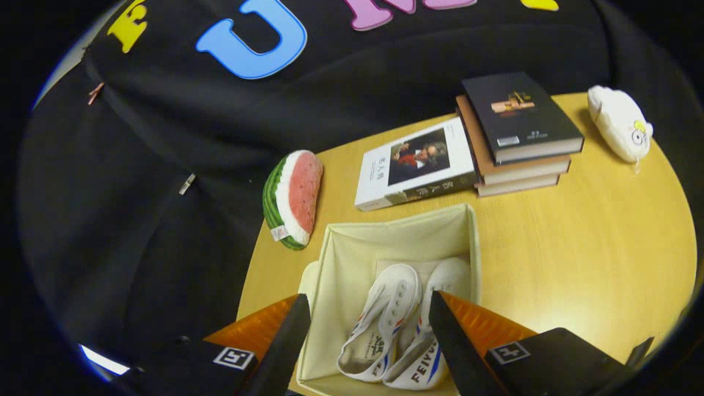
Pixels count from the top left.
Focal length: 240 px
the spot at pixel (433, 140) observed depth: 47.6 centimetres
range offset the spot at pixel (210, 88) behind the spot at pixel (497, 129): 29.0 centimetres
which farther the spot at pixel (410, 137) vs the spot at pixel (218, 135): The spot at pixel (218, 135)
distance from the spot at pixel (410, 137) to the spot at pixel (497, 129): 22.5 centimetres
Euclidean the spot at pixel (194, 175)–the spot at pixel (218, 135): 29.9 centimetres
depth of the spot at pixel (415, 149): 49.9 centimetres
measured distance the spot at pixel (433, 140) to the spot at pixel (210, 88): 72.3 centimetres
